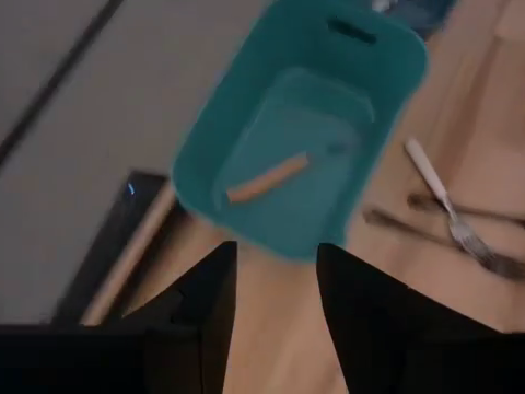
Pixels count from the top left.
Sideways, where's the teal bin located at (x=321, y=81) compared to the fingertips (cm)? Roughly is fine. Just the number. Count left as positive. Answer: -8
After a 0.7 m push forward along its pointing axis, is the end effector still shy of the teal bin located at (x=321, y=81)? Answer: No
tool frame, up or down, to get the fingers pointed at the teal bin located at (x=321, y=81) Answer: up
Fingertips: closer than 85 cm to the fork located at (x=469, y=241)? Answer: Yes
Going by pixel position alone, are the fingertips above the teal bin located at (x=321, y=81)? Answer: No
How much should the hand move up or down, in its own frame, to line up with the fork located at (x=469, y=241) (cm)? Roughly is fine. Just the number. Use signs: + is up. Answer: -14
